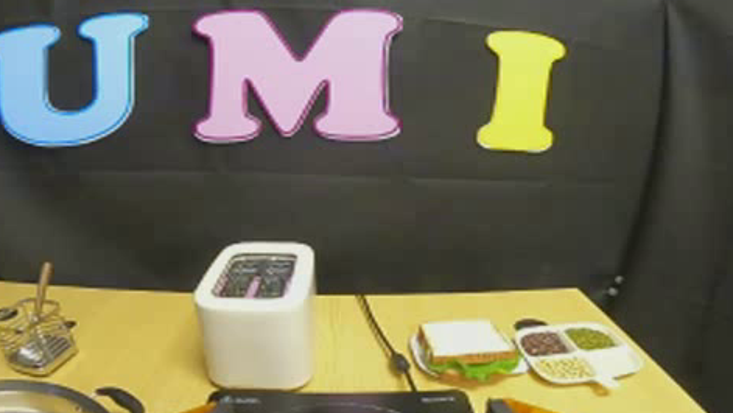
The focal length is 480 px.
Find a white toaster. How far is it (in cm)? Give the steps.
Location: (252, 295)
Edge pixels: (198, 315), (312, 315)
Size in pixels = 312 - 198 = 114 px
True size ~ 12.0 cm
Depth = focal length * true size / size in pixels = 480 * 12.0 / 114 = 50.5 cm
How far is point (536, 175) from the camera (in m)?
0.821
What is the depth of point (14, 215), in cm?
74.1
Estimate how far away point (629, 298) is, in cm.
94.6
